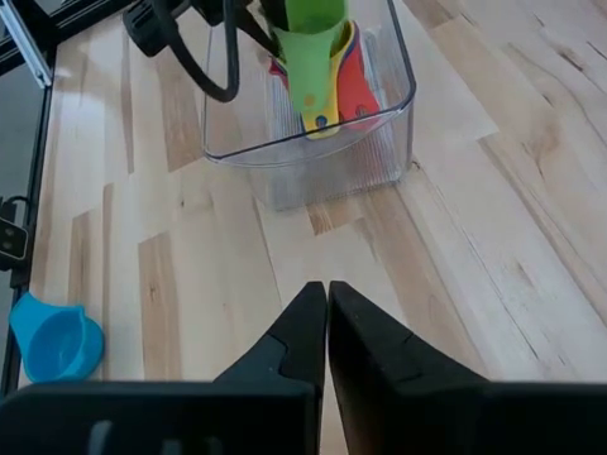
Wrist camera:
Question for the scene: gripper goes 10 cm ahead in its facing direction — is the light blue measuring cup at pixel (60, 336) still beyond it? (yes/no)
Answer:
Yes
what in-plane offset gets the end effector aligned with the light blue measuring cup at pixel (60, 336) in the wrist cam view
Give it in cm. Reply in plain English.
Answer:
About 21.7 cm left and 16.5 cm down.
